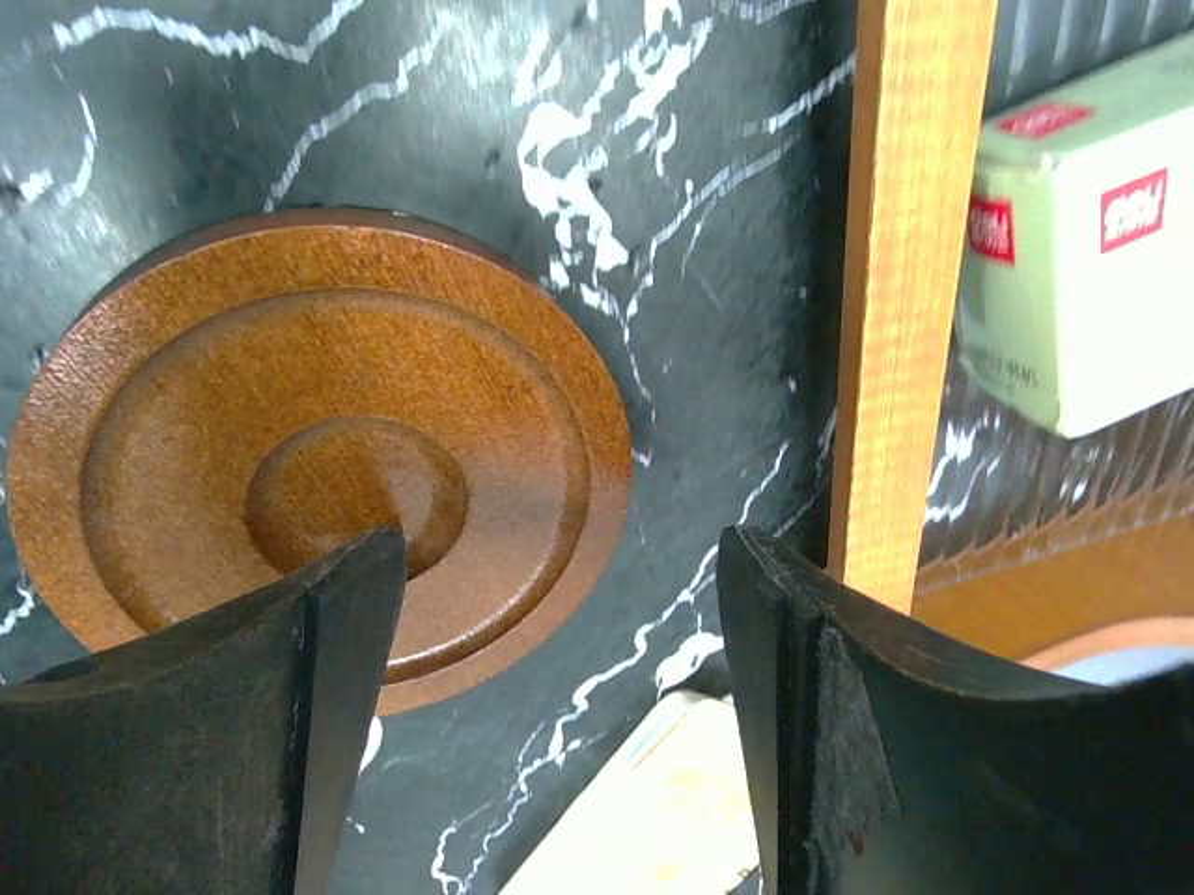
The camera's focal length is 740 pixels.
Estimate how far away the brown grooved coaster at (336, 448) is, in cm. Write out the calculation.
True size ≈ 10.7 cm
Edge pixels: (33, 384), (624, 515)
Size in the image = √((624 - 33)² + (515 - 384)²) = 605 px
Depth = focal length · true size / size in the image = 740 · 10.7 / 605 = 13.1 cm
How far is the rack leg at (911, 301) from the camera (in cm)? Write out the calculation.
True size ≈ 2.2 cm
Edge pixels: (844, 292), (953, 307)
Size in the image = √((953 - 844)² + (307 - 292)²) = 110 px
Depth = focal length · true size / size in the image = 740 · 2.2 / 110 = 14.8 cm
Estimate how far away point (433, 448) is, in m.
0.141
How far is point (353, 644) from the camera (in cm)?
11.5
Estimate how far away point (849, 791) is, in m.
0.078
